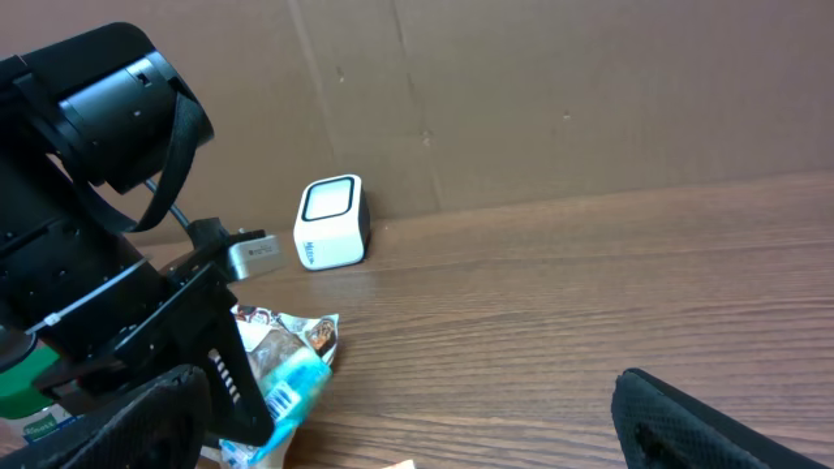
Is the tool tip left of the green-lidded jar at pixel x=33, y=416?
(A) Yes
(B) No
B
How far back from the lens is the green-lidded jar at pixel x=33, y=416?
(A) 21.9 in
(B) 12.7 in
B
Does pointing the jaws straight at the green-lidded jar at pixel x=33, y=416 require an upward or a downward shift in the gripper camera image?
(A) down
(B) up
A
